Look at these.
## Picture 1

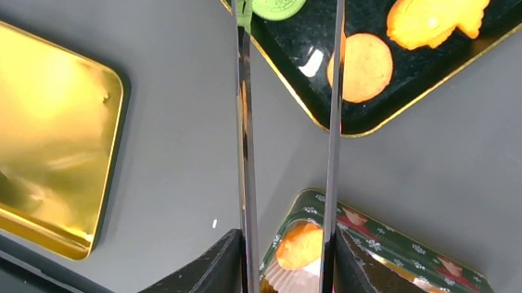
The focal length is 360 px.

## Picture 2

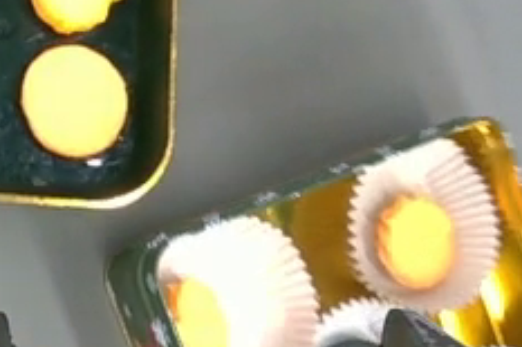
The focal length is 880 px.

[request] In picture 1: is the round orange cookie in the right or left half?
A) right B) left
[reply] A)
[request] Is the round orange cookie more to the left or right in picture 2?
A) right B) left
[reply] B)
